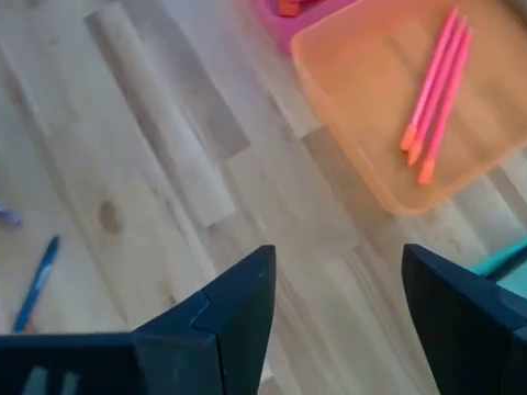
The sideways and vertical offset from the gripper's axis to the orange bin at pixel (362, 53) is five centimetres right and seven centimetres up.
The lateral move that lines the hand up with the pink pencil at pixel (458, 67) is fourteen centimetres right.
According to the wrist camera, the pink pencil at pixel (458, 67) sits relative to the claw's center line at five centimetres up.
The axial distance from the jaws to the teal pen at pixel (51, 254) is nineteen centimetres.
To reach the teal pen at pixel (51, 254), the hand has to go left.
